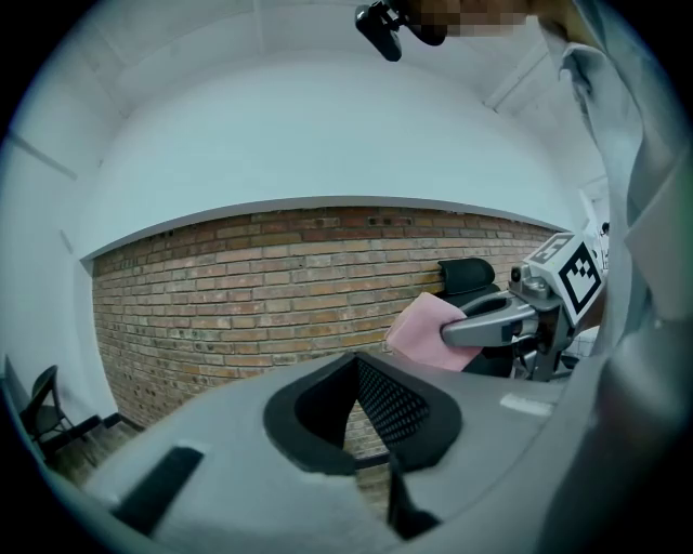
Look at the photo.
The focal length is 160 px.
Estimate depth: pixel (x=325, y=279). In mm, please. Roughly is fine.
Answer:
It's about 692 millimeters away.
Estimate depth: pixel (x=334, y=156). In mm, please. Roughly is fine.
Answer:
It's about 591 millimeters away.
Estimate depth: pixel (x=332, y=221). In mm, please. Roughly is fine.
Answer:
It's about 717 millimeters away.
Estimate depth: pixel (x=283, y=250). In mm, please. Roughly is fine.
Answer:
It's about 679 millimeters away.
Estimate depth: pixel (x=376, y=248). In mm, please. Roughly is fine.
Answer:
It's about 732 millimeters away.
